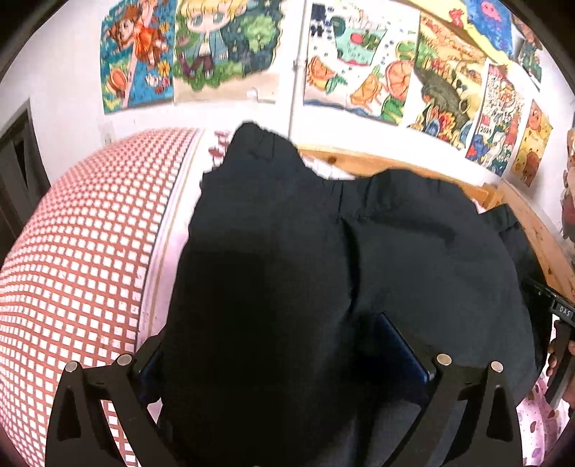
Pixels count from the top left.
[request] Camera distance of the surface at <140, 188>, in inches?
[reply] 6.1 inches
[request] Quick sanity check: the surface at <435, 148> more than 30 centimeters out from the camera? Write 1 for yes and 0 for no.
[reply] 1
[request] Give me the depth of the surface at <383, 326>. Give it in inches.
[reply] 3.8 inches
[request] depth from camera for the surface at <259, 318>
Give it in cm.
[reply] 9.8 centimeters
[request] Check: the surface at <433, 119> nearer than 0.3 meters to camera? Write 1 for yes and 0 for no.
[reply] 0
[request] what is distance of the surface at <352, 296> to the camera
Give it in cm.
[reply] 12.0 centimeters
